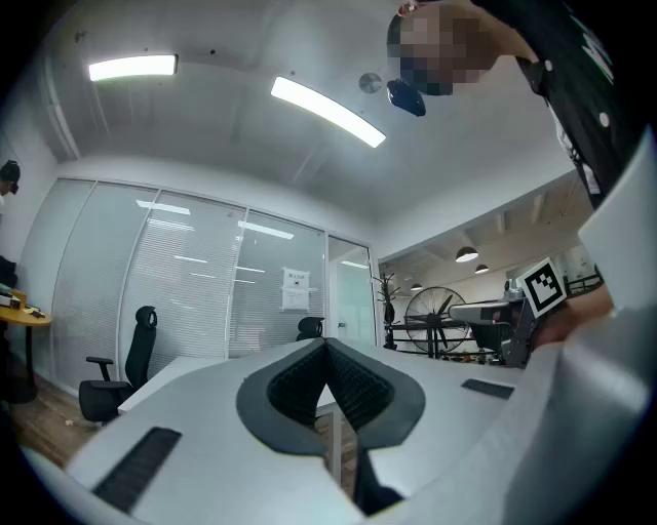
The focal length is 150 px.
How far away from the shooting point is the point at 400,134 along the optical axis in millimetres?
1747

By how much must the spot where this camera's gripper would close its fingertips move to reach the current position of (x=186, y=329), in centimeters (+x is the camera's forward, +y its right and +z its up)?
(91.0, -120.5, -55.0)

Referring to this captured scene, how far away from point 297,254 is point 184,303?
50.33 inches

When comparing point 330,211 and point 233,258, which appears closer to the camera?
point 233,258

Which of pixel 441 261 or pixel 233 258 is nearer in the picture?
pixel 233 258

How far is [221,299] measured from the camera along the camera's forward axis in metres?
1.27

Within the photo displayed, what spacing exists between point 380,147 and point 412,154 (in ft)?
1.77

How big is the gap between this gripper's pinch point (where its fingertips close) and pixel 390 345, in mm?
2001

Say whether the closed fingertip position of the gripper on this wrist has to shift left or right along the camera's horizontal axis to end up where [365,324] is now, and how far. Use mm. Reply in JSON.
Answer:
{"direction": "right", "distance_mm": 610}

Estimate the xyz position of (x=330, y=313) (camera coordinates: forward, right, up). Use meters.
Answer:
(1.839, 0.078, -0.647)

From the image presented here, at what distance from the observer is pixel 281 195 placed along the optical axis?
1.97 m

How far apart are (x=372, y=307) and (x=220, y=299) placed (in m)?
2.03

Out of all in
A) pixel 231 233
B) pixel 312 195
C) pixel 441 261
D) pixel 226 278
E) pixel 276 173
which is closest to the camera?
pixel 226 278

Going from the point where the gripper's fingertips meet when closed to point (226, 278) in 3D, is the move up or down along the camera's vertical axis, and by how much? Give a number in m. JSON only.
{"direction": "down", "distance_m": 0.118}

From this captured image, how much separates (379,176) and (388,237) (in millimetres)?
1110

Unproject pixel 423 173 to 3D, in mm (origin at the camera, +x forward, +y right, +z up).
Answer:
(2123, 1664, 1455)

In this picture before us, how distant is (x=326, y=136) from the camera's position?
1.76 metres

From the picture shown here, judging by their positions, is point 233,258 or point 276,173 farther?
point 276,173

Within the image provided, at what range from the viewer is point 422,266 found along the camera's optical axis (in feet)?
13.66

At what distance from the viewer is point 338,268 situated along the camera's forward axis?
2.16 meters

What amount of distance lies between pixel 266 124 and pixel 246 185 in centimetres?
100.8

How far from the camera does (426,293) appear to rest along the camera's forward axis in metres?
1.62

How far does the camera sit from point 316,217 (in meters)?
2.17

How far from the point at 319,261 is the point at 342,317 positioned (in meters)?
0.79

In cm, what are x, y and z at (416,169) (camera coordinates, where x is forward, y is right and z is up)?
(221.3, 159.7, 157.6)

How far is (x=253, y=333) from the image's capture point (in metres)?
1.32

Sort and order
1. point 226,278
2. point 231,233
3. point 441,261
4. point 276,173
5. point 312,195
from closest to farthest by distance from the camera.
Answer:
point 226,278, point 231,233, point 276,173, point 312,195, point 441,261
